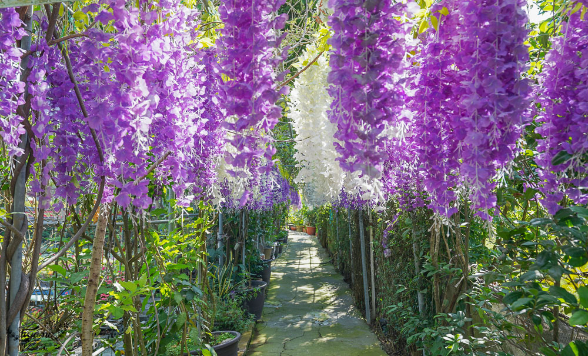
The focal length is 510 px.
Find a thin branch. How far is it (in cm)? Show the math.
Position in the image: (81, 102)
Edges: (62, 47), (102, 178)
Apparent size = √((102 − 62)² + (178 − 47)²) = 137 px
Actual size ≈ 106.3 cm
Depth = focal length × actual size / apparent size = 510 × 106.3 / 137 = 395.7 cm
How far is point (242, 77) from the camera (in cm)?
346.3
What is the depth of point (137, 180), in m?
3.752
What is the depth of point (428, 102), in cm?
364.3
